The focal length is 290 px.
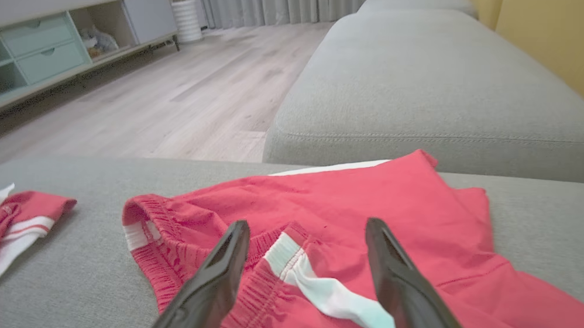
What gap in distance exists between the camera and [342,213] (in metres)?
0.224

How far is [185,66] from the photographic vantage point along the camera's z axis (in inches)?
92.02

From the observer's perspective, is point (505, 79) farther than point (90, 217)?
Yes

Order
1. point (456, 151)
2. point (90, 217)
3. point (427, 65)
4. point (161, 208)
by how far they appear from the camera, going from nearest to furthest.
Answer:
point (161, 208)
point (90, 217)
point (456, 151)
point (427, 65)

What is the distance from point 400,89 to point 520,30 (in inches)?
28.57

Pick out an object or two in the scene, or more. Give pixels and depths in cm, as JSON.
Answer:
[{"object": "low cabinet", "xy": [17, 53], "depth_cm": 164.1}]

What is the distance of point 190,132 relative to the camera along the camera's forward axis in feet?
4.375

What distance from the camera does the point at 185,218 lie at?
0.210m

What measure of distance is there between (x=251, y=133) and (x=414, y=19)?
2.357 feet

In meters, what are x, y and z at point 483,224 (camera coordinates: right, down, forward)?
(0.127, 0.040, 0.182)

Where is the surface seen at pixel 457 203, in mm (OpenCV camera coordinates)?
(121, 28, 203)

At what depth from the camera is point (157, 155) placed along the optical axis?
3.893ft

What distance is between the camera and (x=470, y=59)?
2.003ft

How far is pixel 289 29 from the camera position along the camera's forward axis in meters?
3.110

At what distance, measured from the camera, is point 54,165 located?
410 mm

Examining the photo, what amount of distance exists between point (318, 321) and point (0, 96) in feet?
7.237

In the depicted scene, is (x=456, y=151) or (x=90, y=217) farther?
(x=456, y=151)

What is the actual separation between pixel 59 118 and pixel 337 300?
2.085 m
